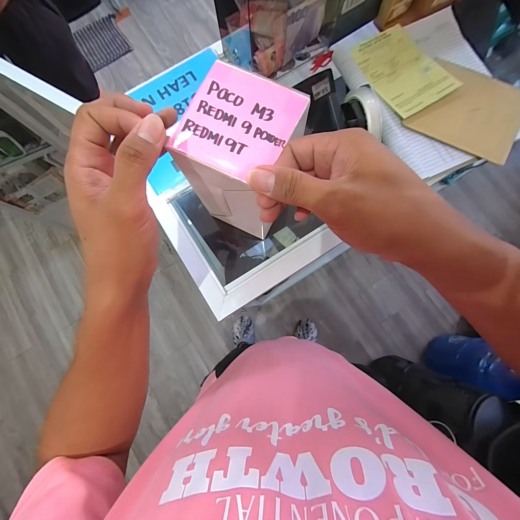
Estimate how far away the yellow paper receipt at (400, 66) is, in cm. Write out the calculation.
Edge pixels: (369, 38), (434, 103)
Actual size ~ 14.0 cm
Size in the image = sqrt((434 - 369)**2 + (103 - 38)**2) = 92 px
Focal length ~ 250 px
Depth = focal length * actual size / size in the image = 250 * 14.0 / 92 = 38.0 cm
